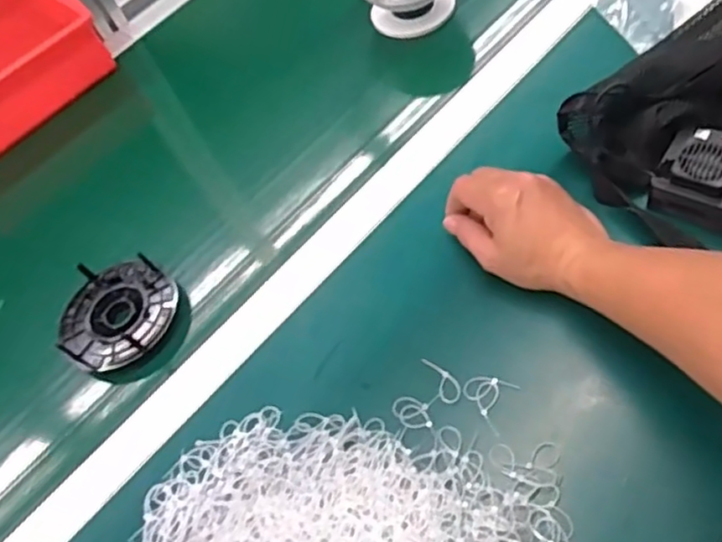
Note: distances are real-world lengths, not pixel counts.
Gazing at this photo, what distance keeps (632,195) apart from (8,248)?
2.304ft

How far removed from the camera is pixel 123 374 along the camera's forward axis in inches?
21.83

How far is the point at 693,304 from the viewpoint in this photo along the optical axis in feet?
1.183

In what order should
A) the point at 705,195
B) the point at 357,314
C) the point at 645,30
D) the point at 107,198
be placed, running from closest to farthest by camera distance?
1. the point at 705,195
2. the point at 357,314
3. the point at 645,30
4. the point at 107,198

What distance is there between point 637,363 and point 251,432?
0.280 m

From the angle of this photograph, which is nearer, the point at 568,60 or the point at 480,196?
the point at 480,196

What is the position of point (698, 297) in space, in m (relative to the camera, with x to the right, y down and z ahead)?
(0.190, 0.015, 0.359)

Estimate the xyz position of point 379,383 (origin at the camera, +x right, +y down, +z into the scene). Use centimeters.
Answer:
(1.5, 8.4, 49.7)

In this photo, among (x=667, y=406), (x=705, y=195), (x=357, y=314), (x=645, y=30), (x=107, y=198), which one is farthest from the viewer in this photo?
(x=107, y=198)

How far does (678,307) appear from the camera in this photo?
1.219 feet

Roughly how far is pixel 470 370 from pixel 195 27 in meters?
0.577

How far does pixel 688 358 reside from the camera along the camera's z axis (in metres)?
0.363

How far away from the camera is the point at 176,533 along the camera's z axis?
18.21 inches

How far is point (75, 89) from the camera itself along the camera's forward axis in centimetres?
77.1

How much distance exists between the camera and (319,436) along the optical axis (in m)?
0.476

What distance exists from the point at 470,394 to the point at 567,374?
0.070 metres

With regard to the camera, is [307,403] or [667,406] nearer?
[667,406]

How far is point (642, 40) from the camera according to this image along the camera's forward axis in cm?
60.6

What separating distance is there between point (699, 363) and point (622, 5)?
409 millimetres

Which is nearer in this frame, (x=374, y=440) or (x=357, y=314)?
(x=374, y=440)

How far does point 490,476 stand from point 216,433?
20.5 cm

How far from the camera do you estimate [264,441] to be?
1.593 feet

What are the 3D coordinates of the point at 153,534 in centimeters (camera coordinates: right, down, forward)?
(-14.0, 17.9, 46.8)
